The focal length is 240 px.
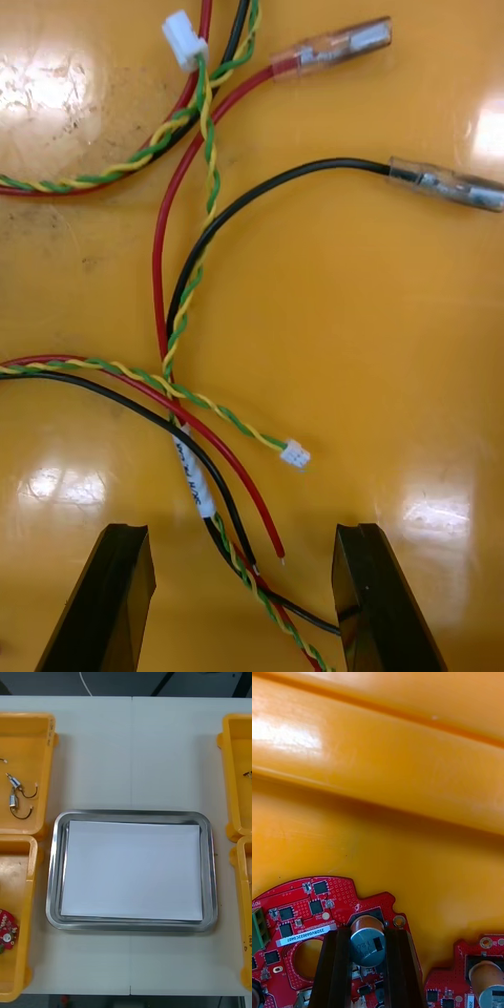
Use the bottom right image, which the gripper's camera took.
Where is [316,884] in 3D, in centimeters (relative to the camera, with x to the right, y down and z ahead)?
(-2.7, 2.0, 10.7)

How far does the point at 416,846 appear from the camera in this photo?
4.32 inches

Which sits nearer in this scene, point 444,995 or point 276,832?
point 276,832

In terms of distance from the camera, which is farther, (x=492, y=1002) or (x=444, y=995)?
(x=444, y=995)

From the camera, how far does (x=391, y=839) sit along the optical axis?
108 millimetres

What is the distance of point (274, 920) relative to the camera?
0.351ft

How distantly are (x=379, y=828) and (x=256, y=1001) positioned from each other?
0.095 metres

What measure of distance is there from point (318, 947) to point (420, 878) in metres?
0.059

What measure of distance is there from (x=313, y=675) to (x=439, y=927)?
116mm

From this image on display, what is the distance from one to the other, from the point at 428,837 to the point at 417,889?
0.026m

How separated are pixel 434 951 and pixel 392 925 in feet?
0.092

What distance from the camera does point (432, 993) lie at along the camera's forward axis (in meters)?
0.125

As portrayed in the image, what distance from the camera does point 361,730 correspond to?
39mm

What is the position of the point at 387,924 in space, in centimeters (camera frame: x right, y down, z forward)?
(0.4, 3.9, 11.3)

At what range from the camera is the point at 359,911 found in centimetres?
11.1

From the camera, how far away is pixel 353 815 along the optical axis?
4.10 inches

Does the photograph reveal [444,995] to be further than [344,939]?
Yes

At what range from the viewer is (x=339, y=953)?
0.307 feet

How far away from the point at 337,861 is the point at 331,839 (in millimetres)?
11

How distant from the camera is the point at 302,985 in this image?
0.112m

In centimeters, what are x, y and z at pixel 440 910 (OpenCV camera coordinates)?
(3.0, 3.4, 11.8)
